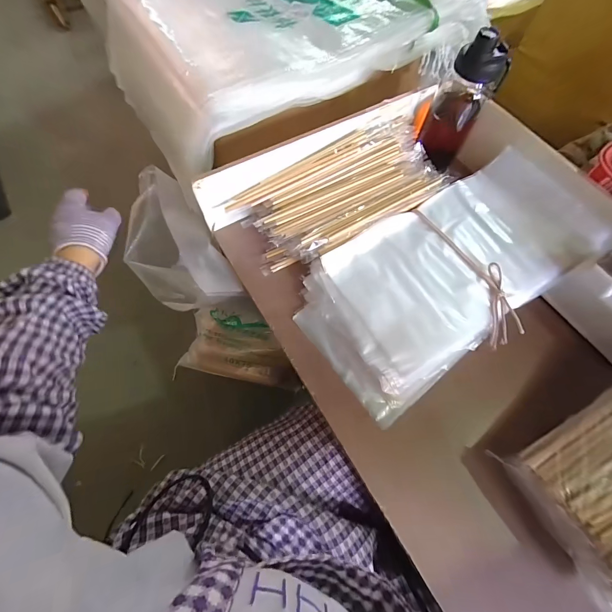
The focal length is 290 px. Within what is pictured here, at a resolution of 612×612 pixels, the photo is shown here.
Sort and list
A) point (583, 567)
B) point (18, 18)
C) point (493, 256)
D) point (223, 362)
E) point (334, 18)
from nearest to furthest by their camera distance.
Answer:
point (583, 567) → point (493, 256) → point (334, 18) → point (223, 362) → point (18, 18)

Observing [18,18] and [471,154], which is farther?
[18,18]

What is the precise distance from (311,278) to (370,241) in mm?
106

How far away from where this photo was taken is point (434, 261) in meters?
0.43

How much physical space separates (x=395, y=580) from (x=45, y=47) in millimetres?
2967

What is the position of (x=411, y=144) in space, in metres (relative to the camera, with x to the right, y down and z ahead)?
(0.181, -0.276, 0.494)

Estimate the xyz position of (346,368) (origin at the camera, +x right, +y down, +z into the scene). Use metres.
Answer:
(0.057, 0.089, 0.411)

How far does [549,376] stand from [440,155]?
423mm

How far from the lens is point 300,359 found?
1.374 ft

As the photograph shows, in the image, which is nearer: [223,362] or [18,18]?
[223,362]

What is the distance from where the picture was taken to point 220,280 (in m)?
0.45

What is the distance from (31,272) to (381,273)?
0.41m

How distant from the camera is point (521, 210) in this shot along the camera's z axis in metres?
0.46

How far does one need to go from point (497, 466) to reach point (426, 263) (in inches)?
11.08

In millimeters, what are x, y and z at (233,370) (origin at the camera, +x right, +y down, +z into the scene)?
(-212, 191, 849)

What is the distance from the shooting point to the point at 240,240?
0.49 metres

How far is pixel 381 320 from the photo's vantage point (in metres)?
0.40

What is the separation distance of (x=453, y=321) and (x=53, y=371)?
468 millimetres

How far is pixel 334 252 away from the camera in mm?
423

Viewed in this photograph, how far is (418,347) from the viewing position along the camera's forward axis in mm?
382

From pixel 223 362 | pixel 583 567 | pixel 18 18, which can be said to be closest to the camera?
pixel 583 567

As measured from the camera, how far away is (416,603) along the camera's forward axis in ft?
1.17

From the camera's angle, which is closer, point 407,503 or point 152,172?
point 407,503
